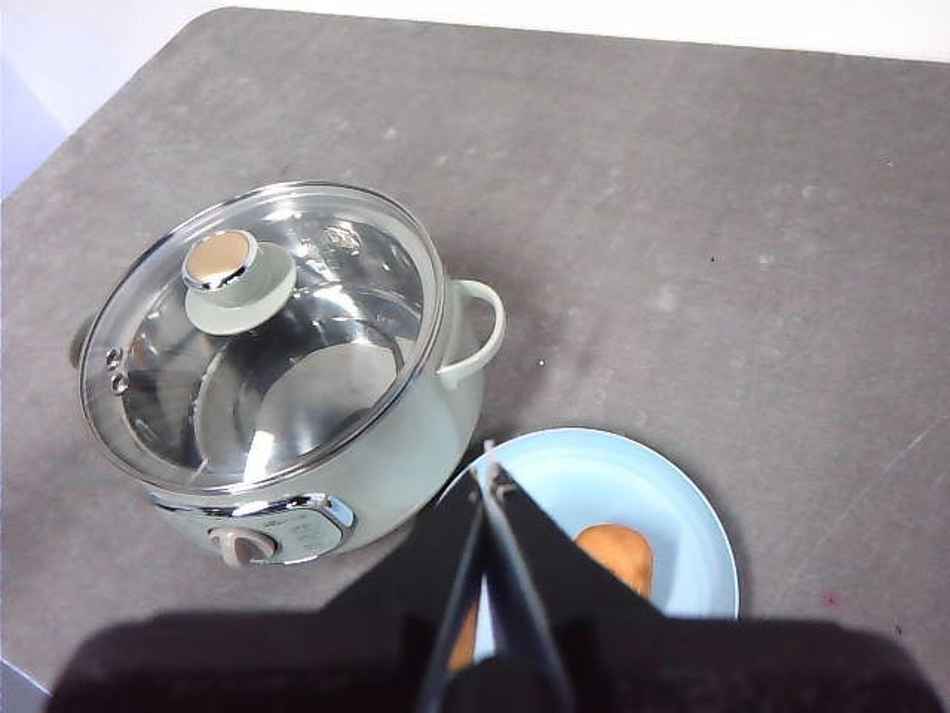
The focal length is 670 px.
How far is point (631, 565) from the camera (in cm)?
38.5
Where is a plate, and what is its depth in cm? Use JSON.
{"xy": [588, 476], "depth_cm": 46.6}
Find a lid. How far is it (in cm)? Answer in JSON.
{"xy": [264, 349], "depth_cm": 53.1}
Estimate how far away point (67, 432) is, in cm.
58.3
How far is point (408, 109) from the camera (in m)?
0.75
